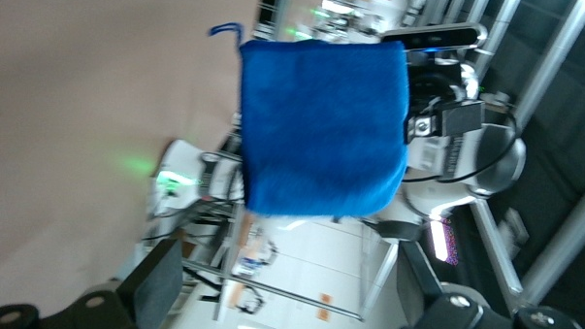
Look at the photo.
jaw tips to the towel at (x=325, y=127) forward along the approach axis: 45 mm
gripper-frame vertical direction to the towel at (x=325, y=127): up
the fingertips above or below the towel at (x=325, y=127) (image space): below
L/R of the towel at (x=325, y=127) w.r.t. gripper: right
